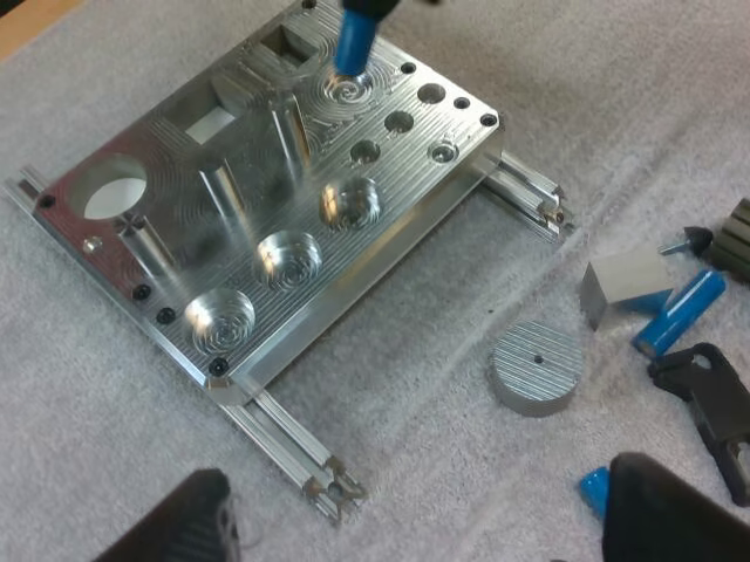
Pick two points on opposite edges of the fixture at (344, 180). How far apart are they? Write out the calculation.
True span ≈ 24.4 cm
Edge pixels: (170, 355), (446, 79)
Span in pixels = √((446 - 170)² + (355 - 79)²) = 390 px
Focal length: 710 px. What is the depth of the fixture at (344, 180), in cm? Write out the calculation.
Depth = focal length × true span / span in pixels = 710 × 24.4 / 390 = 44.4 cm
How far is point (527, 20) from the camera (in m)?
0.564
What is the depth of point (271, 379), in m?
0.410
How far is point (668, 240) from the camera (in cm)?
46.5
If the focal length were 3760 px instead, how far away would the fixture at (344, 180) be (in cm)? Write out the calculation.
Depth = focal length × true span / span in pixels = 3760 × 24.4 / 390 = 235.2 cm
